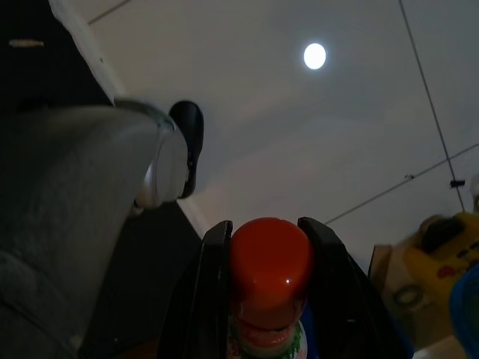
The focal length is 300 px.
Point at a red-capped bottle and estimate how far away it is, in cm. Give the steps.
Pixel: (269, 273)
Opposite edges: (232, 287), (306, 289)
Size in pixels = √((306 − 232)² + (289 − 287)²) = 74 px
Actual size ≈ 2.0 cm
Depth = focal length × actual size ÷ size in pixels = 300 × 2.0 ÷ 74 = 8.1 cm
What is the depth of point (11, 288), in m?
0.085
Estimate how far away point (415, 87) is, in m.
0.628
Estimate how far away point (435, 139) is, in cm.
65.7
